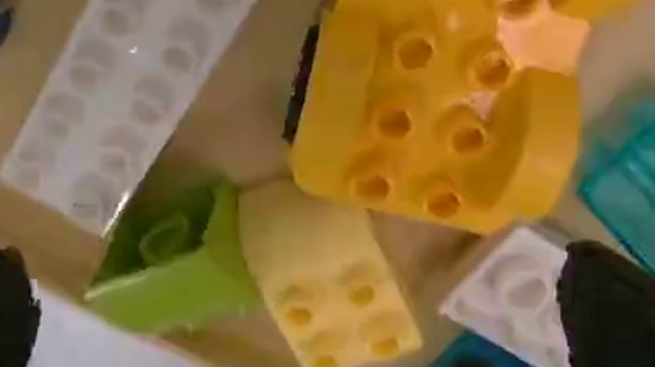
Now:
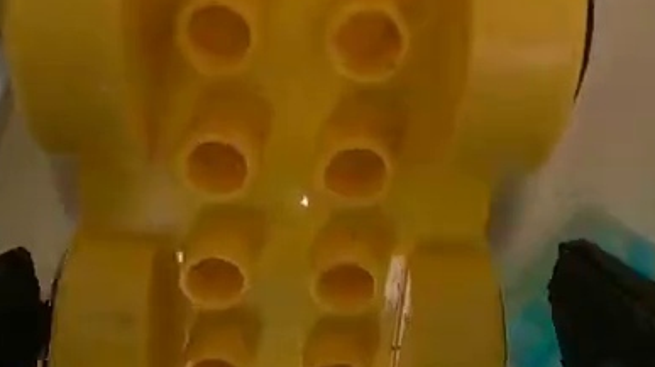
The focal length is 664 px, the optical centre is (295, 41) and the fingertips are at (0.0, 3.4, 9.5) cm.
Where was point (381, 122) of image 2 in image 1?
out of view
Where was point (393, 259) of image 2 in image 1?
[519, 67]
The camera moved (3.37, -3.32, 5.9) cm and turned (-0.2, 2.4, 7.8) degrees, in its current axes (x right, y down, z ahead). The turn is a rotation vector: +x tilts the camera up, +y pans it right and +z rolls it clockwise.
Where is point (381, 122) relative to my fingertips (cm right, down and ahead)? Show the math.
Same point in image 1: out of view, so can't triangulate
Depth by eye ≈ 7.6 cm
Right of the camera = (x - centre x) * depth / focal length = (381 - 295) * 7.6 / 664 = 1.0 cm
Down from the camera = (y - centre y) * depth / focal length = (122 - 41) * 7.6 / 664 = 0.9 cm
From the fingertips = (right, down, depth) - fingertips = (1.0, 0.9, 7.6) - (0.0, 3.4, 9.5) = (1.0, -2.5, -1.9) cm
Between the fingers? no
